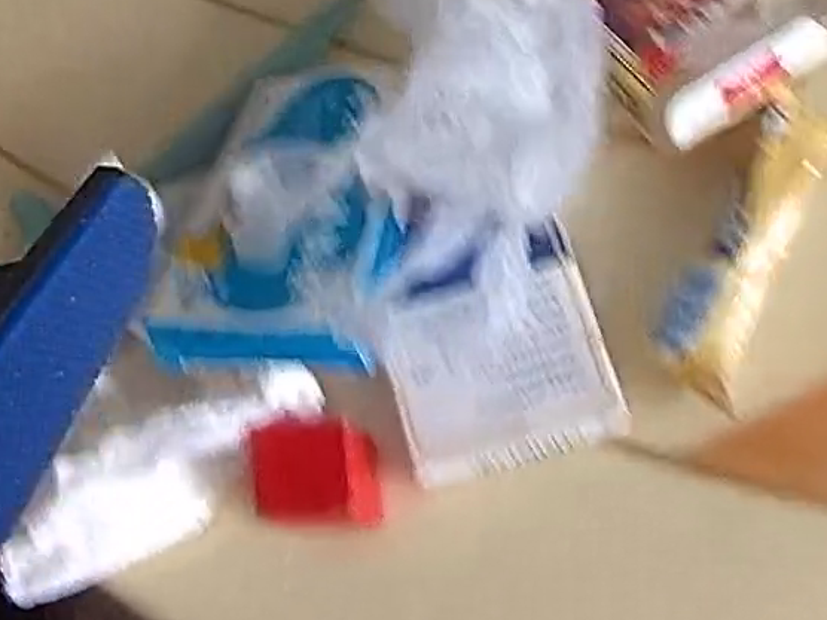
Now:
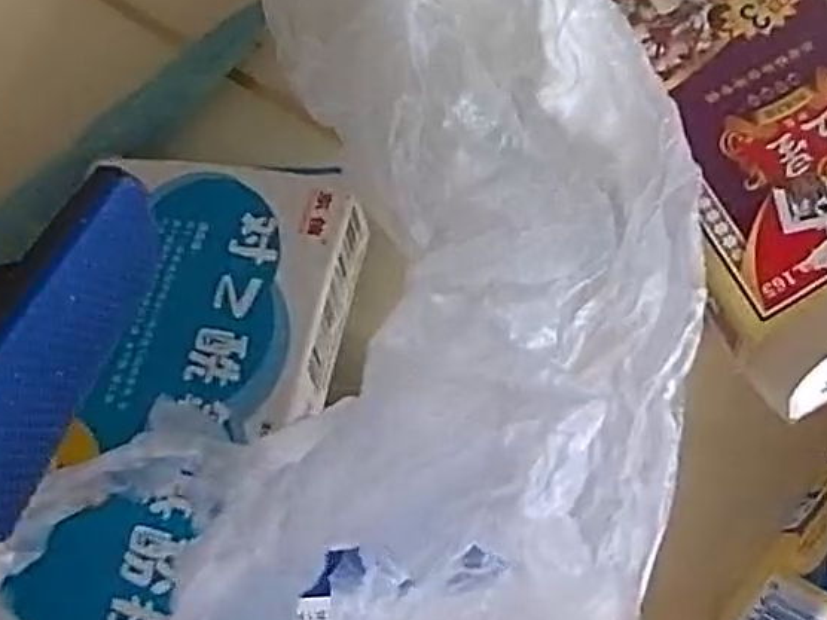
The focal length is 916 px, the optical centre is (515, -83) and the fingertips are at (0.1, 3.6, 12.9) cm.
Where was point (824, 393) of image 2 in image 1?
[696, 133]
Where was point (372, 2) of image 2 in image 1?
out of view
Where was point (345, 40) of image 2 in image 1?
out of view
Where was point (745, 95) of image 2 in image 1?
out of view
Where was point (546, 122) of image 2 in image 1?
out of view
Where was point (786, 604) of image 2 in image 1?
[696, 269]
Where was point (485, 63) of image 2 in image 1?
out of view
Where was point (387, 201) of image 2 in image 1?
[434, 57]
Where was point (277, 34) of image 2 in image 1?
out of view
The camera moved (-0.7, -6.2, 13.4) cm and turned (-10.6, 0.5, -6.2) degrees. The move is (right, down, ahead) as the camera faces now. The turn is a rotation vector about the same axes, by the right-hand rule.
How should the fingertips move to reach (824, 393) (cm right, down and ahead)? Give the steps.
Match in image 1: (696, 133)
Lens distortion: too large to triangulate
Depth ≈ 13.1 cm
Right of the camera ≈ 5.1 cm
Down from the camera ≈ 7.9 cm
Offset = (right, down, depth) - fingertips = (5.1, 7.9, 13.1) - (0.1, 3.6, 12.9) = (5.0, 4.3, 0.2) cm
Would closing now pinch that exact spot? no
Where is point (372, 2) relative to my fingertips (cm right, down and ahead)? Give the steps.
Match in image 1: out of view, so can't triangulate
Depth ≈ 16.0 cm
Right of the camera = (x - centre x) * depth / focal length = (372 - 515) * 16.0 / 916 = -2.5 cm
Down from the camera = (y - centre y) * depth / focal length = (2 - (-83)) * 16.0 / 916 = 1.5 cm
Offset = (right, down, depth) - fingertips = (-2.5, 1.5, 16.0) - (0.1, 3.6, 12.9) = (-2.6, -2.1, 3.1) cm
Would closing now pinch that exact spot? no
